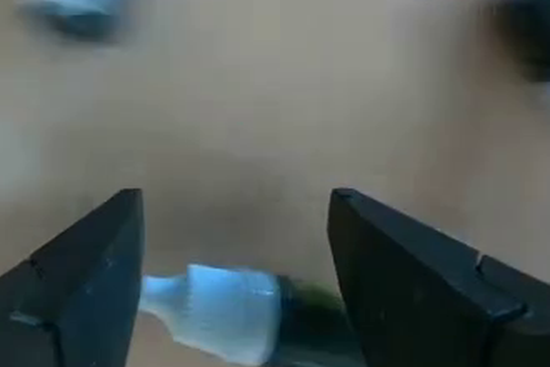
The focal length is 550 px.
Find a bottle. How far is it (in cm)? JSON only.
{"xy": [254, 317], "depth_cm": 9.7}
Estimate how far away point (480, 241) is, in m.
0.124
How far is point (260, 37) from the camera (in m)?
0.118
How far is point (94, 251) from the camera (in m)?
0.077
